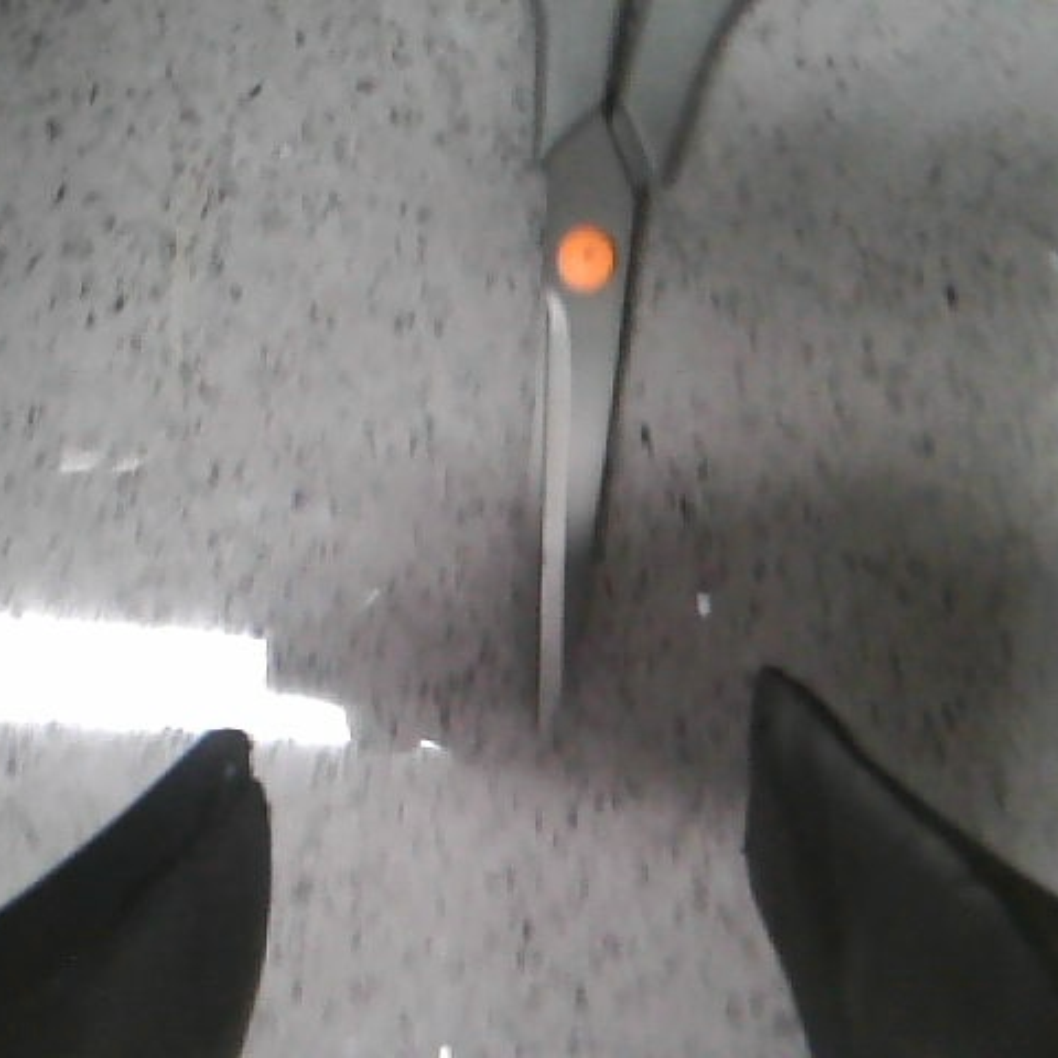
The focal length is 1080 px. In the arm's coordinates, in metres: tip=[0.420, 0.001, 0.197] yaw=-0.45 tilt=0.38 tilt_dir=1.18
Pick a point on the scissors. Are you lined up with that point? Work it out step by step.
Scissors: at (620, 71)
Spot straight below the gripper: (528, 689)
Offset right in the picture: about 0.018 m
Offset up in the picture: about 0.108 m
Picture right, in the arm's axes = (cos(yaw), sin(yaw)) = (cos(-0.45), sin(-0.45)) = (0.900, -0.435)
Picture up, in the arm's axes = (-sin(yaw), cos(yaw)) = (0.435, 0.900)
Move = offset right * picture right + offset up * picture up = 0.018 * (0.900, -0.435) + 0.108 * (0.435, 0.900) = (0.063, 0.089) m
Goal = tip + move = (0.420, 0.001) + (0.063, 0.089) = (0.483, 0.090) m
Length of the move = sqrt(0.063^2 + 0.089^2) = 0.109 m
Lined up (within 0.02 m)? 0.109 >= 0.02, so no
